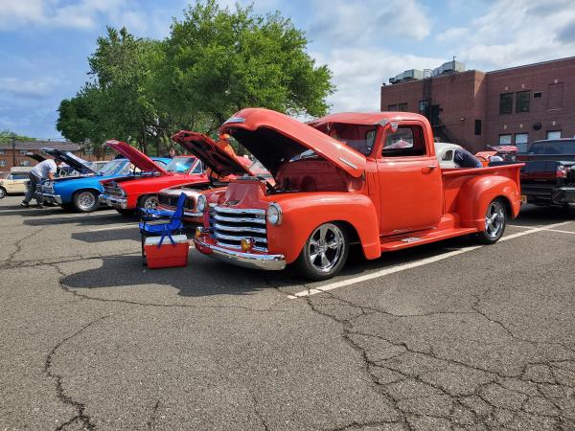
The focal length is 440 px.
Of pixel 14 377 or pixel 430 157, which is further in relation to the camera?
pixel 430 157

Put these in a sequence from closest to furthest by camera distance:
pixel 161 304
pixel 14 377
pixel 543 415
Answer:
pixel 543 415
pixel 14 377
pixel 161 304

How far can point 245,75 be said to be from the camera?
2295 centimetres

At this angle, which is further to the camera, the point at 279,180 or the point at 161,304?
the point at 279,180

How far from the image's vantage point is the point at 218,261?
21.0 feet

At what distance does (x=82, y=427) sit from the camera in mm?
2480

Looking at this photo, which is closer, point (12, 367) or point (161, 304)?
point (12, 367)

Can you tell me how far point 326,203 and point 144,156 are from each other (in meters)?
6.92

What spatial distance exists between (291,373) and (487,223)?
5379mm

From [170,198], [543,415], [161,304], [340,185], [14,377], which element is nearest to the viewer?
[543,415]

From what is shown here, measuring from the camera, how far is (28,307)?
451cm

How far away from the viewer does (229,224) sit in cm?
532

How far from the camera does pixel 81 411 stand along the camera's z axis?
8.64 feet

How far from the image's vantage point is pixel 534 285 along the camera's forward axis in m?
5.04

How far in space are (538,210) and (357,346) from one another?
10.5 metres

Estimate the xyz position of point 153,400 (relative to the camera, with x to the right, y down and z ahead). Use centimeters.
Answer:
(-83, 116, 274)

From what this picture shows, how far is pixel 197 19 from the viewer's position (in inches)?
1026

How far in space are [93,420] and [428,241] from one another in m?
4.80

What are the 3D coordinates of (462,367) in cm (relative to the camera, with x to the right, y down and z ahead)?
(125, 109, 314)

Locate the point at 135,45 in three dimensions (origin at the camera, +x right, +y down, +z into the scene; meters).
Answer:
(-13.99, -15.67, 40.44)

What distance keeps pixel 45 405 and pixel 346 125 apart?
4728mm

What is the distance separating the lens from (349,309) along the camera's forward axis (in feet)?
14.1

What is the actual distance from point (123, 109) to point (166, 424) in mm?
36373
